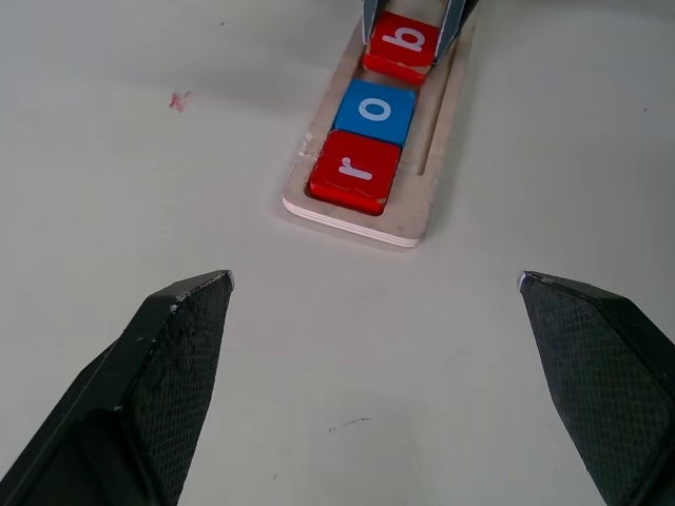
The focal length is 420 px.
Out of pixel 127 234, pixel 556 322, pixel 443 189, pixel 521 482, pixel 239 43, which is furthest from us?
pixel 239 43

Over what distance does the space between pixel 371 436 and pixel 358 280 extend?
0.176ft

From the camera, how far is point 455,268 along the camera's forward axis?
16.1 centimetres

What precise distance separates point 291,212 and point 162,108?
7.7 cm

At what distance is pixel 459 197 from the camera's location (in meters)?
0.175

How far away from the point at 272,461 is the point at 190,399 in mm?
62

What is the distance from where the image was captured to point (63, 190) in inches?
6.20

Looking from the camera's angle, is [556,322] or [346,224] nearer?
[556,322]

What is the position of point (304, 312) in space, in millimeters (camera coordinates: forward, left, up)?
(148, 12, -20)

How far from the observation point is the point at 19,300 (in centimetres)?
13.7

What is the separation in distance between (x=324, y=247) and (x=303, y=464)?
0.246ft

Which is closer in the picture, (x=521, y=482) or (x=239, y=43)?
(x=521, y=482)

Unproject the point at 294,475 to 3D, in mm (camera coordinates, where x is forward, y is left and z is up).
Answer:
(124, 13, -66)

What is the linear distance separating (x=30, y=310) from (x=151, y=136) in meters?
0.082

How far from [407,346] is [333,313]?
28 millimetres

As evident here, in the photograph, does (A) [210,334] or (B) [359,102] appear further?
(B) [359,102]

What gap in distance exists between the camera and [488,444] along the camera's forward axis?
0.426ft

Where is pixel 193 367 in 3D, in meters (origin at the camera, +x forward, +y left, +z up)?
(0.077, 0.027, -0.021)

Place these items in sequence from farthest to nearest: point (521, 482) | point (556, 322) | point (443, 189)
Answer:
point (443, 189) → point (521, 482) → point (556, 322)

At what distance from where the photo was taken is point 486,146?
188 mm

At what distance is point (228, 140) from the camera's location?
177mm

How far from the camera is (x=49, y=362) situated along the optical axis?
0.423ft

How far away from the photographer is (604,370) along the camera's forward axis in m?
0.071
